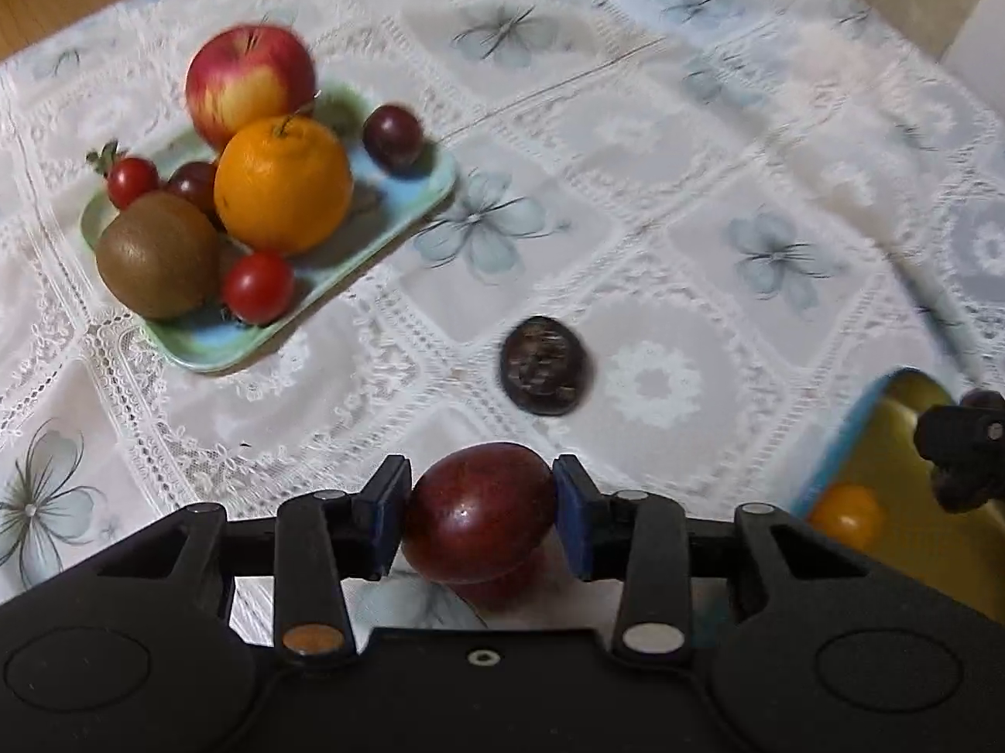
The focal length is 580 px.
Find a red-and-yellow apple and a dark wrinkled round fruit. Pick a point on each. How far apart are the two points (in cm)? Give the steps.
Red-and-yellow apple: at (254, 72), depth ≈ 24.9 cm
Dark wrinkled round fruit: at (542, 365), depth ≈ 24.0 cm
Difference across the image ≈ 19.9 cm
Depth difference = 24.9 - 24.0 = 0.9 cm
Distance = sqrt(difference across the image^2 + depth difference^2) = sqrt(19.9^2 + 0.9^2) = 19.9 cm
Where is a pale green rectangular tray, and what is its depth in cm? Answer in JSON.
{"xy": [387, 205], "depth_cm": 30.5}
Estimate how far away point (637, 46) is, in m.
0.39
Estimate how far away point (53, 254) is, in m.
0.25
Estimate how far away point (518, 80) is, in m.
0.37
